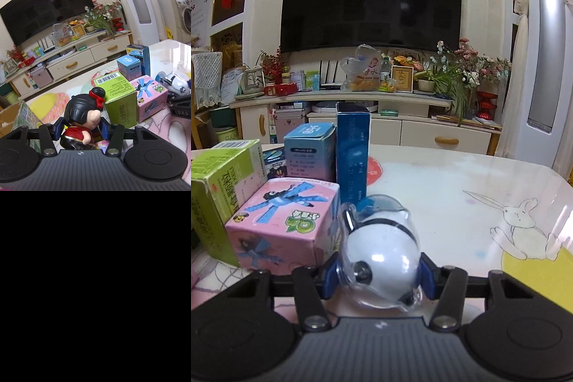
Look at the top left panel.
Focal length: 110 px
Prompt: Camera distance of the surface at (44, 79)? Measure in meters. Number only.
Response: 1.142

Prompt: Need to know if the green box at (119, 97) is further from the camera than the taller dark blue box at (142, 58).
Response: No.

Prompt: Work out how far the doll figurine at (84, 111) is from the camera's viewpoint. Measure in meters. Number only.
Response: 0.111

